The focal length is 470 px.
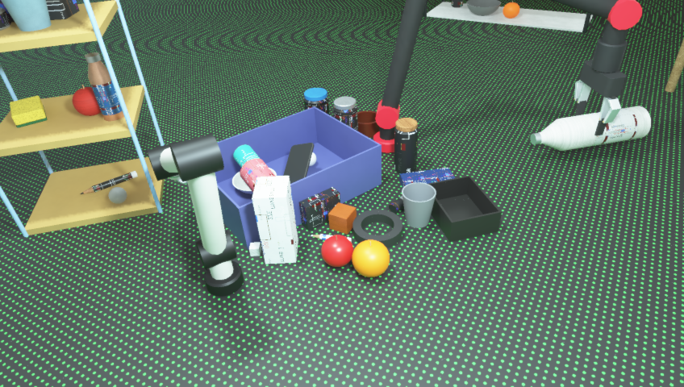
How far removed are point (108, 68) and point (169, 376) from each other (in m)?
0.631

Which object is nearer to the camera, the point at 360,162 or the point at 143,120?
the point at 360,162

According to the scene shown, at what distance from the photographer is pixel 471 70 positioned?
1.859 m

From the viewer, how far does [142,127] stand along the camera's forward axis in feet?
5.282

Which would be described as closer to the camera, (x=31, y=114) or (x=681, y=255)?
(x=681, y=255)

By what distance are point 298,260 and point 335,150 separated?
44.1 centimetres

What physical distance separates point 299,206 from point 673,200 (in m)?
0.900

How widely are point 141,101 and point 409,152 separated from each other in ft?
2.331

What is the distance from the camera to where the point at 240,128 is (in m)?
1.567

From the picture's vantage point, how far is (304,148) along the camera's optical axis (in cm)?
126.7

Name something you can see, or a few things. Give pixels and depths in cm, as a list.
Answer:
- bottle (103, 88): 107.5 cm
- marker (111, 182): 128.6 cm

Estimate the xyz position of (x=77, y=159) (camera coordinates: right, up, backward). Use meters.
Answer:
(-0.815, 0.105, -1.460)

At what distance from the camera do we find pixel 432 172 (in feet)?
4.116

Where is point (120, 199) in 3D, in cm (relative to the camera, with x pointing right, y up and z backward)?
(-56.3, -1.5, -120.8)

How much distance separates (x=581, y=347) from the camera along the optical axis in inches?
32.67

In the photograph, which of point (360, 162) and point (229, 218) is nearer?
point (229, 218)

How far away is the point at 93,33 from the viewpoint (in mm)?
950

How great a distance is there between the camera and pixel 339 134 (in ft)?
4.375
